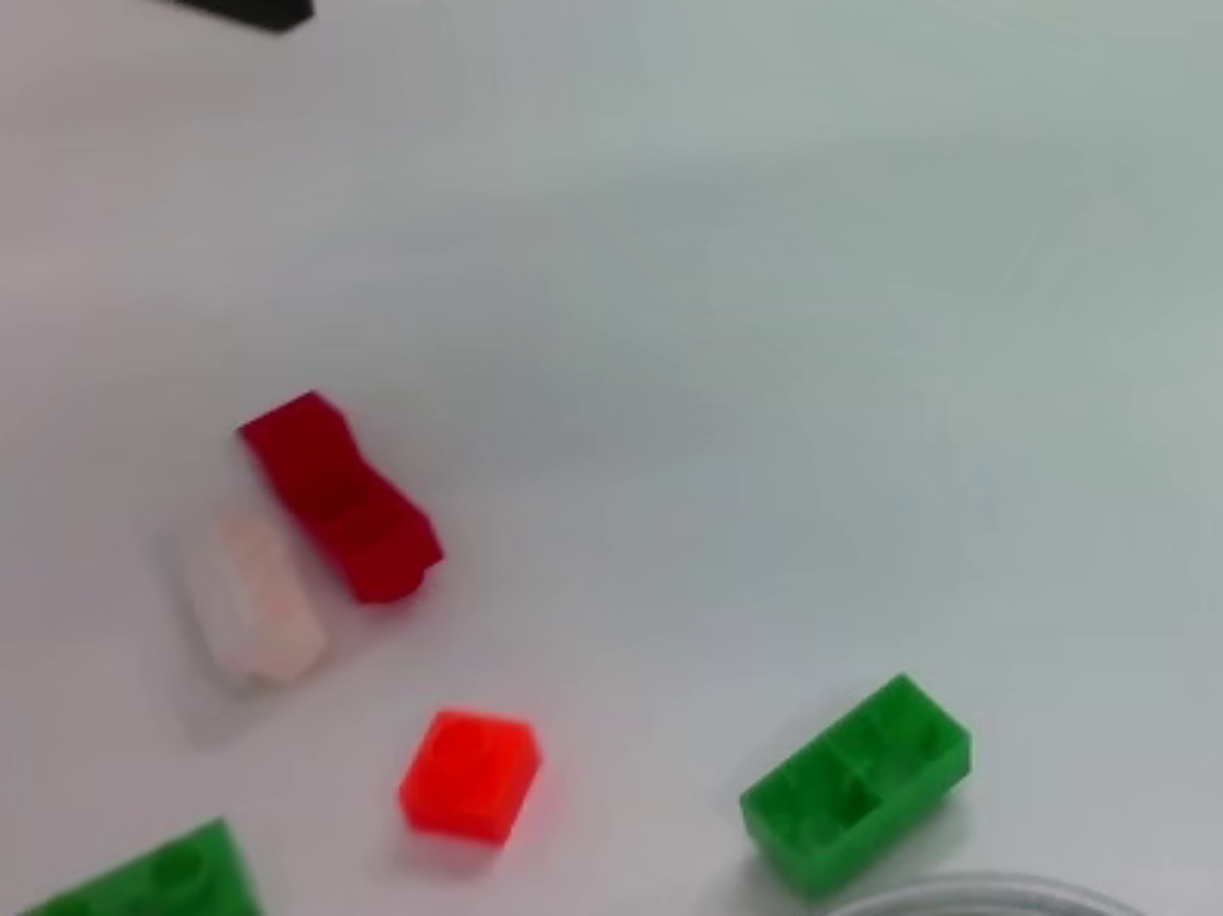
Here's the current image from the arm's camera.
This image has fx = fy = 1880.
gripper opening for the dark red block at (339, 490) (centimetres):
1.6
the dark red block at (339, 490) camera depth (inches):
13.0
